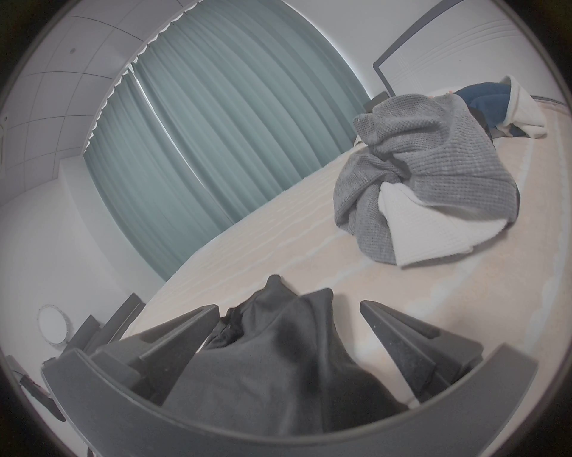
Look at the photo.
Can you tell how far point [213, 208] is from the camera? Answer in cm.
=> Around 142.1 cm.
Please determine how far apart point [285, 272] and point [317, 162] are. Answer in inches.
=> Just about 48.1 in.
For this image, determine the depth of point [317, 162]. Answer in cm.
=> Depth: 123.6 cm.
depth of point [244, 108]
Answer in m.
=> Around 1.055 m.
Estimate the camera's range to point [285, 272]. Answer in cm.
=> Looks like 22.2 cm.
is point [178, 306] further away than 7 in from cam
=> Yes.
